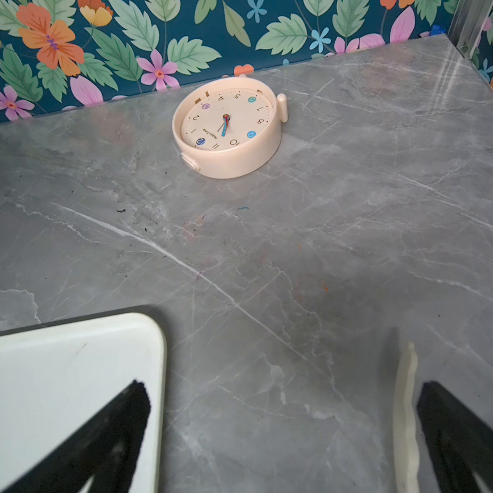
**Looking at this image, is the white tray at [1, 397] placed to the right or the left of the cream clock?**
Left.

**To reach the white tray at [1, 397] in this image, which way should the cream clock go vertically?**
Down.

